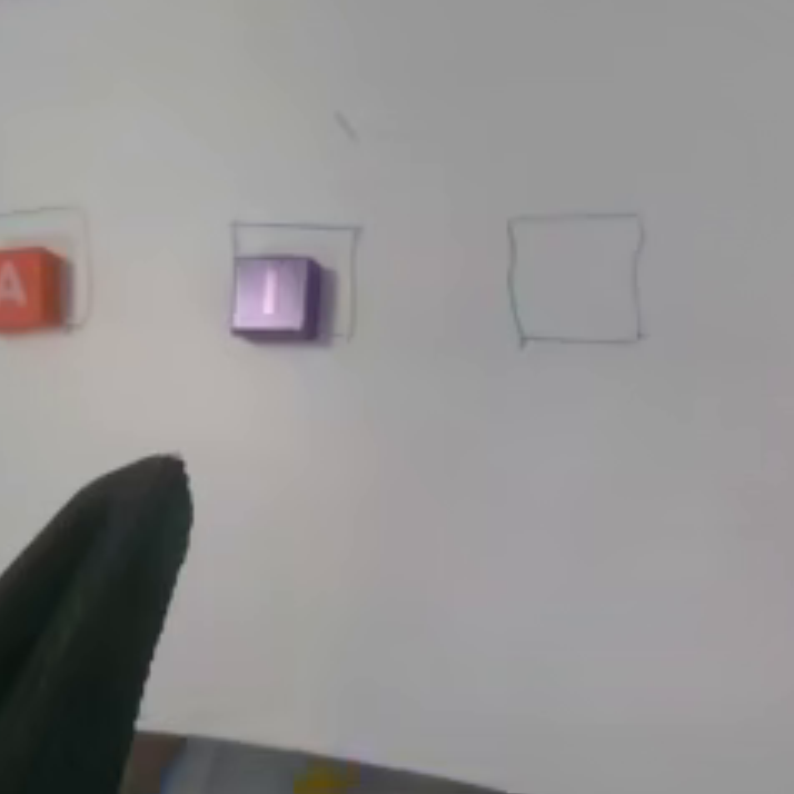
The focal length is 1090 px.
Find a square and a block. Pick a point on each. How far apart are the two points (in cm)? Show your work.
Square: pixel (568, 251), depth ~ 40.4 cm
Block: pixel (21, 275), depth ~ 42.7 cm
Offset across the image ~ 21.5 cm
Depth offset = 42.7 - 40.4 = 2.3 cm
Straight-line distance = sqrt(offset across the image**2 + depth offset**2) = sqrt(21.5**2 + 2.3**2) = 21.6 cm
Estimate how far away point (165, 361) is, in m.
0.431
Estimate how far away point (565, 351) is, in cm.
40.3
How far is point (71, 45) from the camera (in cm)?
44.5
